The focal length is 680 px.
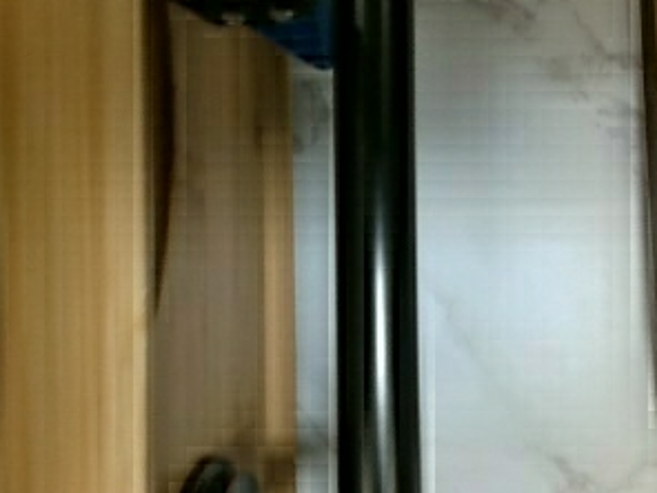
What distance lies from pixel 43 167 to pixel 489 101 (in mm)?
165

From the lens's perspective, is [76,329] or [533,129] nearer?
[76,329]

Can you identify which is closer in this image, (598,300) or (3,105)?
(3,105)

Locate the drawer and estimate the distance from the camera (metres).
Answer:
[218, 274], 0.190 metres

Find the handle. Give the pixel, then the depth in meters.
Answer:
[374,263], 0.168 meters

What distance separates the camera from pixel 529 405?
24.7cm

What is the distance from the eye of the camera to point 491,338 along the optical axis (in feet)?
0.82

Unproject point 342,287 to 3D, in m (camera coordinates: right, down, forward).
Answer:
(0.004, 0.010, 0.172)

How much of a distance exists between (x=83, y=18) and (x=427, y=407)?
0.18 metres

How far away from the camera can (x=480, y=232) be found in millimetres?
252

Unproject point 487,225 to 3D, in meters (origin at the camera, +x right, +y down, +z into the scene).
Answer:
(0.059, -0.008, 0.251)

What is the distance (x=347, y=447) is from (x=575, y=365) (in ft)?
0.37

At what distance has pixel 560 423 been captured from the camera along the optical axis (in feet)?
0.80

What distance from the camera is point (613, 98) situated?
0.24m

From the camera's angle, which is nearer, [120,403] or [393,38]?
[120,403]

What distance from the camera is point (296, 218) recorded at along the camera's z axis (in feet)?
0.85

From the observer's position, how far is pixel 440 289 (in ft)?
0.84

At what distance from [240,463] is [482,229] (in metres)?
0.12

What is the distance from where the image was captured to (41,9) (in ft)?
0.46
